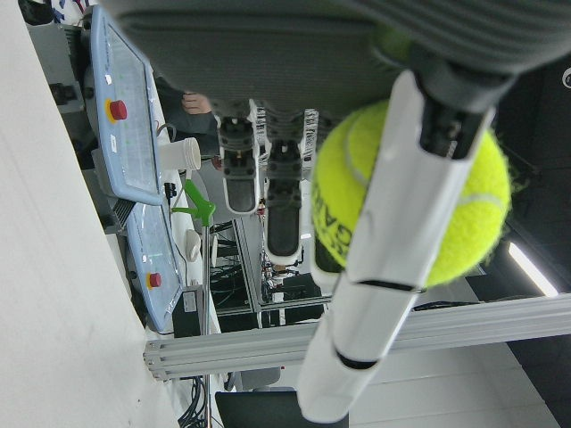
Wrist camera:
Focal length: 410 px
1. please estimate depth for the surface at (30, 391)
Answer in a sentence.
From the look of it, the surface at (30, 391) is 395 mm from the camera.
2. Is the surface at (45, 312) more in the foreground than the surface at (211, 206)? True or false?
True
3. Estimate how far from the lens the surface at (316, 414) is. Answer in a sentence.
The distance between the lens and the surface at (316, 414) is 107 mm.
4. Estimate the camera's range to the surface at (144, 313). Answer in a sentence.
The surface at (144, 313) appears at a camera distance of 870 mm.
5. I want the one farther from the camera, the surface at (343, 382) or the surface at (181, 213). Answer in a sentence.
Out of the surface at (343, 382) and the surface at (181, 213), the one further from the camera is the surface at (181, 213).
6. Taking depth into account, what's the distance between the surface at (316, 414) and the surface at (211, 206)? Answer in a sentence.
The actual distance between the surface at (316, 414) and the surface at (211, 206) is close to 1108 mm.
